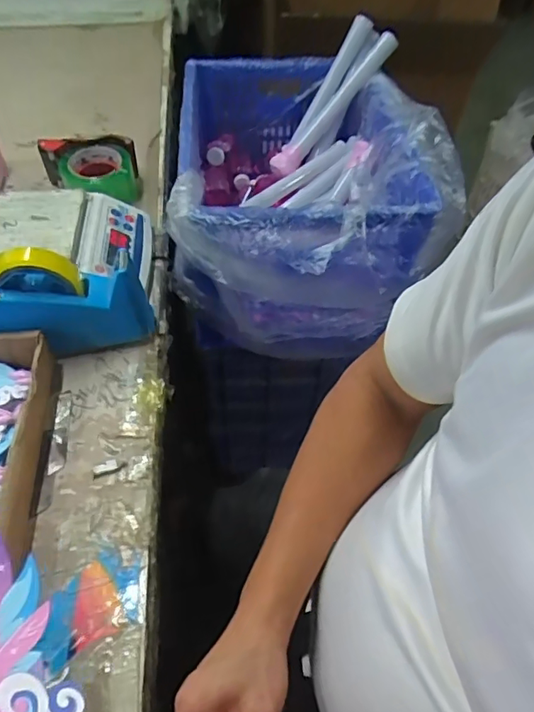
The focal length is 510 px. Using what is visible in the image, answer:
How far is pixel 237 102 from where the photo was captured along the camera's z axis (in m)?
1.004

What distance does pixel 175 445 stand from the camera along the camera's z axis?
3.509ft

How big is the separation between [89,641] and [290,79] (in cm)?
102.0

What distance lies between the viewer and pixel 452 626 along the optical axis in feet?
0.840

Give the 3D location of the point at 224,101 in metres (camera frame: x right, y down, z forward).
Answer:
(-0.081, -0.489, 0.985)

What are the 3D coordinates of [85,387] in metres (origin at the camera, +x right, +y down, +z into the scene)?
(-0.208, 0.036, 0.587)

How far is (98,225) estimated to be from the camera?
68.7cm

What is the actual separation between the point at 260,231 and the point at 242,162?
1.718 ft

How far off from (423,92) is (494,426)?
1.493m

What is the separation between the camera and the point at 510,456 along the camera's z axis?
9.16 inches

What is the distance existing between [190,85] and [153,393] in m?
0.629

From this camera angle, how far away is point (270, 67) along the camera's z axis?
0.999m

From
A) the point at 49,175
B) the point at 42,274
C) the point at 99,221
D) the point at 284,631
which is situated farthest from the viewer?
the point at 49,175

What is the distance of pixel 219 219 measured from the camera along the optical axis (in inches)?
24.60

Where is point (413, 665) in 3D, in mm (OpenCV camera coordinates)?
(83, 176, 291)

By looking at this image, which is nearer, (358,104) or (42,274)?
(42,274)

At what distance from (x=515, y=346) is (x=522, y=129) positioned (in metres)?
1.510

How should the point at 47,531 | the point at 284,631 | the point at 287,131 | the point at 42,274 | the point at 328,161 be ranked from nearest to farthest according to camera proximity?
1. the point at 284,631
2. the point at 47,531
3. the point at 42,274
4. the point at 328,161
5. the point at 287,131

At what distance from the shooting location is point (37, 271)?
1.780 ft

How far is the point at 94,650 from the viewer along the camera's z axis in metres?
0.418

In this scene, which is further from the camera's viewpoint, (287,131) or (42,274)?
(287,131)

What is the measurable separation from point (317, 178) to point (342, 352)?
0.359 meters
